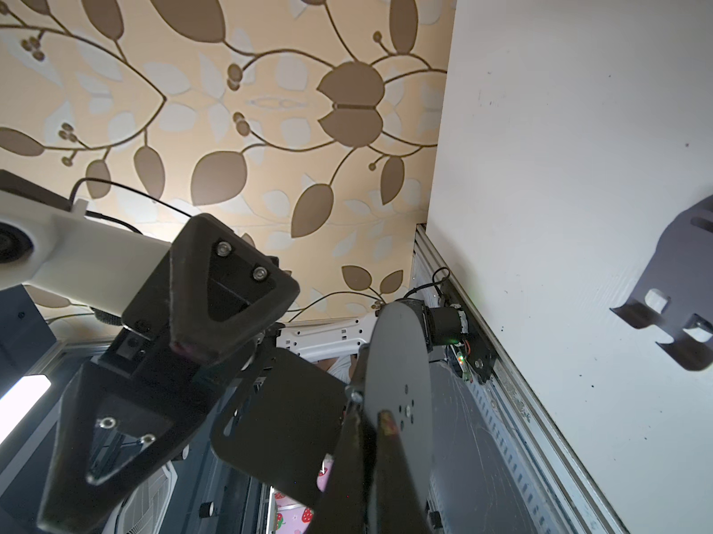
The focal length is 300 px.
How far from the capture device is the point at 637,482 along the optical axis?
0.242 m

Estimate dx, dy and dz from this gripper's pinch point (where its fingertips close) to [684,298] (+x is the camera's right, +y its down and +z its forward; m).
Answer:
(0.209, -0.030, 0.090)

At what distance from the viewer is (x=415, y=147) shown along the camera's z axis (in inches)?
26.82

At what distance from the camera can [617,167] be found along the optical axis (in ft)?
0.793

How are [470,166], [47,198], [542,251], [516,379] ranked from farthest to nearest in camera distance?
[470,166], [516,379], [542,251], [47,198]

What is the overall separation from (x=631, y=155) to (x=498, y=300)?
0.238 m

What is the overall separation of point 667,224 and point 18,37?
93.4 cm

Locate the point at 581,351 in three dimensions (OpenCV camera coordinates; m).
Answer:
(0.225, 0.079, 0.290)

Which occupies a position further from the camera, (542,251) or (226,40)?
(226,40)

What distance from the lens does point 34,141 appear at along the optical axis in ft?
2.012

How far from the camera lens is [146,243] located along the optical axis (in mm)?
191

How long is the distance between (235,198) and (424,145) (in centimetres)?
45.3

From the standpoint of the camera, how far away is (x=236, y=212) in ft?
2.361

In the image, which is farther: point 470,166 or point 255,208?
point 255,208

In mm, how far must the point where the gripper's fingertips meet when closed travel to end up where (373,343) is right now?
30

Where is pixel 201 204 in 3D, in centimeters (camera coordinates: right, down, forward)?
(-35.7, -13.5, 70.5)

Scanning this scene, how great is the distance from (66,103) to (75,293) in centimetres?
63.9

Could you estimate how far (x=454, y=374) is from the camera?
57.0 centimetres

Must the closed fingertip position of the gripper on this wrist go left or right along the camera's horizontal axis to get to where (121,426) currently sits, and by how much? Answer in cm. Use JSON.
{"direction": "left", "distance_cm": 11.5}

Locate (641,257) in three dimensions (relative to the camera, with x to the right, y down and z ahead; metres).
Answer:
(0.227, -0.007, 0.228)

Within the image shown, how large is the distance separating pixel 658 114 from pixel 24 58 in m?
0.907

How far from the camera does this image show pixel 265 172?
0.680 m

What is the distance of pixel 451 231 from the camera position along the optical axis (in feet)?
1.908

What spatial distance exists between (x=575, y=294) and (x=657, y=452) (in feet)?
0.426

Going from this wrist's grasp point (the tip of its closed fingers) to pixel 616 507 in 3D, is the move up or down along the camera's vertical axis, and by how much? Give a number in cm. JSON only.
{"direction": "down", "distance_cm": 15.3}

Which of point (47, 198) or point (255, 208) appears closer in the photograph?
point (47, 198)

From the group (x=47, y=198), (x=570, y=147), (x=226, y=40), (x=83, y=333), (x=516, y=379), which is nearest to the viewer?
(x=47, y=198)
